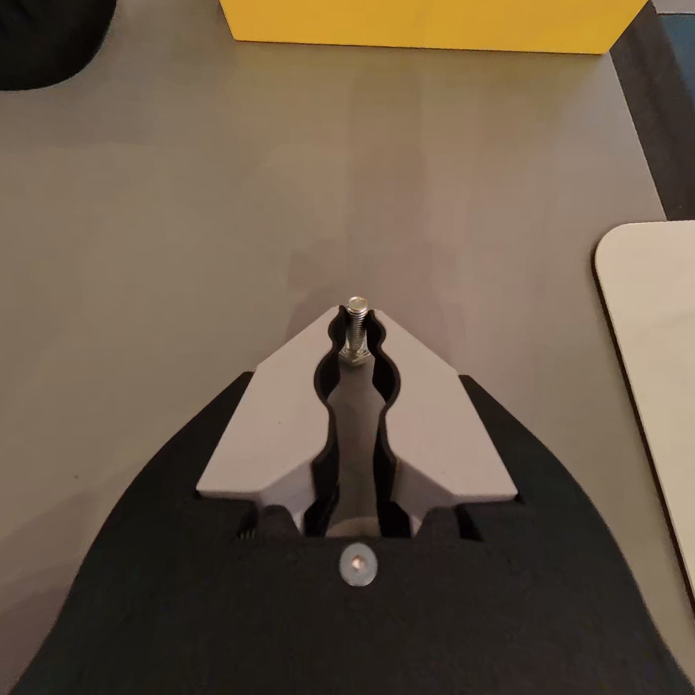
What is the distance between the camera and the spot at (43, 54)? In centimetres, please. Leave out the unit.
20.7
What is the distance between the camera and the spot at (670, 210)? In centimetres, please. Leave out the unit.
19.0
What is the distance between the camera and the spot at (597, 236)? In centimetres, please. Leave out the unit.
18.6
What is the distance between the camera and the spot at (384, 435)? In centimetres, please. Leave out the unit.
7.6
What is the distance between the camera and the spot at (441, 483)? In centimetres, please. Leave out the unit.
6.5
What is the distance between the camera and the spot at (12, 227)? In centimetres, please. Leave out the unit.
18.9
